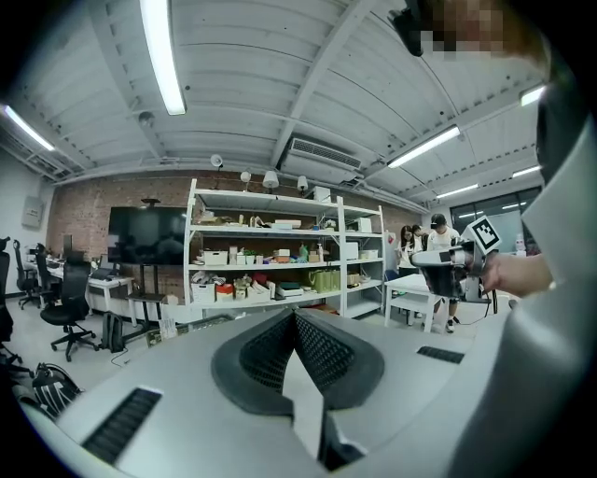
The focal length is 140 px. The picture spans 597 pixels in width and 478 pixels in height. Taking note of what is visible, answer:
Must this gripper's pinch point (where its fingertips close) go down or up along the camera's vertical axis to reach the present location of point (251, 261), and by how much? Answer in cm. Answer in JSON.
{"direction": "down", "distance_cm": 21.3}

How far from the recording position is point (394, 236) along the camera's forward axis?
2540 mm

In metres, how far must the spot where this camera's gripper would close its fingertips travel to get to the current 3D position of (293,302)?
1.902

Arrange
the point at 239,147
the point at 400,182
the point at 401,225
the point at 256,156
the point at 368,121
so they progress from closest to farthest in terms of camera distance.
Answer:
the point at 368,121 < the point at 239,147 < the point at 256,156 < the point at 400,182 < the point at 401,225

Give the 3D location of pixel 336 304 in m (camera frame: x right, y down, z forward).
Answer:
(0.728, 1.160, 2.301)

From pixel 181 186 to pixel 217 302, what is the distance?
188.9cm

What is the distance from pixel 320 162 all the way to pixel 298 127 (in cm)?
64.7

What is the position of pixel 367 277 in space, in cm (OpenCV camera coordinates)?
(125.3, 66.0, 221.1)

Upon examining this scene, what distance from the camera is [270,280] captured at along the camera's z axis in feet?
7.020

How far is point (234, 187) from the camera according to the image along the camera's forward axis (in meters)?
2.142

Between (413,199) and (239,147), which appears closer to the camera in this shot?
(239,147)

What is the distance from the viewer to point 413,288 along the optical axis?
1.153 m

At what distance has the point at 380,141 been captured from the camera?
1.820 metres

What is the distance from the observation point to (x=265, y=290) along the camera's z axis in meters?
1.494

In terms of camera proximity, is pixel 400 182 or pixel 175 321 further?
pixel 400 182

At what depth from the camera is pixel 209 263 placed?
1330mm

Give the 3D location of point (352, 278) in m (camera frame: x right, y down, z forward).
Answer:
(0.887, 0.611, 2.052)

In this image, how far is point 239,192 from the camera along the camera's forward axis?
1536 mm

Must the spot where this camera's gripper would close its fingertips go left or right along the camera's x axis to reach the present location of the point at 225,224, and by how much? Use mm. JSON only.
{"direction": "left", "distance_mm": 822}

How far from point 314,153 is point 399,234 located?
11.854ft

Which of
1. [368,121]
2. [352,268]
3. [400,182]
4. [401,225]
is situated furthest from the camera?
[401,225]

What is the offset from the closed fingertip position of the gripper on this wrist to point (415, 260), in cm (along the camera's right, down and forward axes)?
(23.0, -1.1, 11.6)

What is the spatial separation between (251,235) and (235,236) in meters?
0.241

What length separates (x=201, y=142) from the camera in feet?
5.675

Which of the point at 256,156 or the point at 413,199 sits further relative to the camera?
the point at 413,199

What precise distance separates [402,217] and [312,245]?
139.19 inches

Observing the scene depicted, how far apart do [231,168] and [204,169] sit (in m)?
0.462
